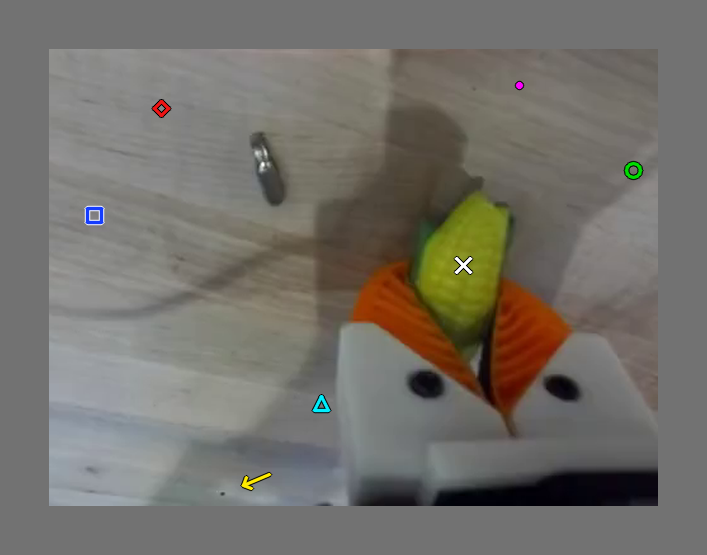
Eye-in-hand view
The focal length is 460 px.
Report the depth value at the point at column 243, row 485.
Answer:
26.7 cm
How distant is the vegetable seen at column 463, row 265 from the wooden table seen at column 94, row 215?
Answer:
14.2 cm
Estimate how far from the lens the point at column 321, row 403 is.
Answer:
23.7 cm
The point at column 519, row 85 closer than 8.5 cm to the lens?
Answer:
No
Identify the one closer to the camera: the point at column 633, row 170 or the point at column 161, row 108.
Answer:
The point at column 161, row 108
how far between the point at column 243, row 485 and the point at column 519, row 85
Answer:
24.6 cm
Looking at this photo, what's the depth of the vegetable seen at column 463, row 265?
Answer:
17.4 cm
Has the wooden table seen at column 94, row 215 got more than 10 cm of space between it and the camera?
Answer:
Yes
